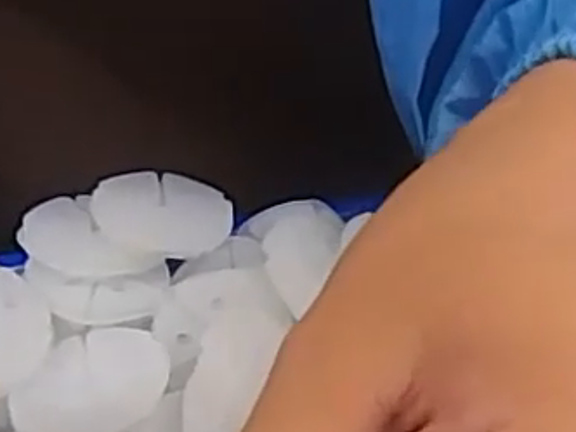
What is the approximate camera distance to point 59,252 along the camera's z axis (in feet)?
0.908

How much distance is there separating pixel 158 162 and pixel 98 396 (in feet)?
0.255

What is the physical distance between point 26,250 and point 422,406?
150 mm

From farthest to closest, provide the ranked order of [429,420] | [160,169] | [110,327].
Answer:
1. [160,169]
2. [110,327]
3. [429,420]

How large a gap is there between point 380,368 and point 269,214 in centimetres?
13.9

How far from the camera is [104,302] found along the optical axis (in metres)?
0.269

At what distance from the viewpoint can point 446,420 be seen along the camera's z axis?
15.4 cm

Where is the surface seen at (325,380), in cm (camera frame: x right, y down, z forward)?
(0.6, 2.7, 16.0)

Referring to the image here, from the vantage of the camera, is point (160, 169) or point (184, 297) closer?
point (184, 297)

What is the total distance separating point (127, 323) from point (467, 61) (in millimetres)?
113

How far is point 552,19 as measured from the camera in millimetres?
237

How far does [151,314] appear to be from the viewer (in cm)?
26.9

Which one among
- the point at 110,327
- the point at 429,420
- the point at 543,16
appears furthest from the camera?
the point at 110,327

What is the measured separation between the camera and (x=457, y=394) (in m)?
0.153

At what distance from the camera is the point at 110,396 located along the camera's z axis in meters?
0.246

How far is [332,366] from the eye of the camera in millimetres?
161

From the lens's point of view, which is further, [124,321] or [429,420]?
[124,321]

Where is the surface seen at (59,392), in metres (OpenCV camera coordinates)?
(-0.055, 0.043, 0.249)

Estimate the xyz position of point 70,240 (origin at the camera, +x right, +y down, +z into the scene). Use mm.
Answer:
(-59, 7, 279)

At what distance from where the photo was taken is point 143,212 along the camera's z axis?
280 millimetres

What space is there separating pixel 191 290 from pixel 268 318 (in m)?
0.023

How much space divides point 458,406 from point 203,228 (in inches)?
5.50
